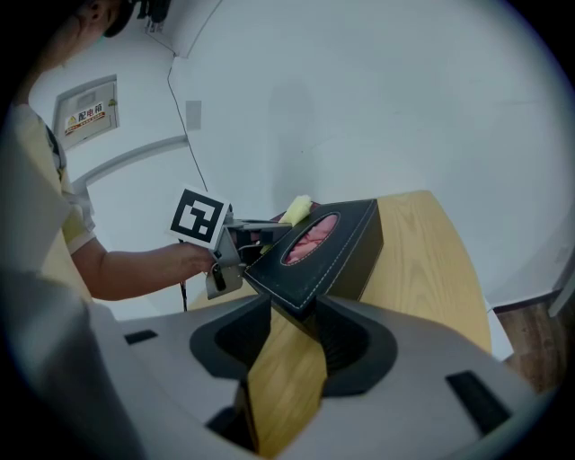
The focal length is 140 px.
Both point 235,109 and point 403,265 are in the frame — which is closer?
point 403,265

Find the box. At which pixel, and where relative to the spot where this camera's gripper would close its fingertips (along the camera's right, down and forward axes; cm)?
(346,240), offset (6.9, -4.1, 4.0)

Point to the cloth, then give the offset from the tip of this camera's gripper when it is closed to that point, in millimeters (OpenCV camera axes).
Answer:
(297, 207), offset (19, -94, 146)

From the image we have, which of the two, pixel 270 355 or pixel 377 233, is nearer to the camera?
pixel 270 355

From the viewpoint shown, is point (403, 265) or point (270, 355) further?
point (403, 265)

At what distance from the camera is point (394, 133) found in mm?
280

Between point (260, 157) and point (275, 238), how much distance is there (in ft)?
1.65

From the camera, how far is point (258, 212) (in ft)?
2.50

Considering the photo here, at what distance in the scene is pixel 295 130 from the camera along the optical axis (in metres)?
0.43

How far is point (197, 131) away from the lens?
660mm

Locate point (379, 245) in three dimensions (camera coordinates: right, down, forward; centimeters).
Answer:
(15.3, 2.8, 21.0)

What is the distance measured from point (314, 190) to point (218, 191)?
720mm

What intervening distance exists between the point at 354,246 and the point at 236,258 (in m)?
0.15

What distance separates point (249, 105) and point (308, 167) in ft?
1.31

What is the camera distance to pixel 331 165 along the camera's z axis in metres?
0.44

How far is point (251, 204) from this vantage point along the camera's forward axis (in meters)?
0.76

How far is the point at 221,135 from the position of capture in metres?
0.62

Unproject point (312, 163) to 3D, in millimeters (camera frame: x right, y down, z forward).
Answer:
(78, -244, 471)

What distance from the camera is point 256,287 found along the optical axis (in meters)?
0.15
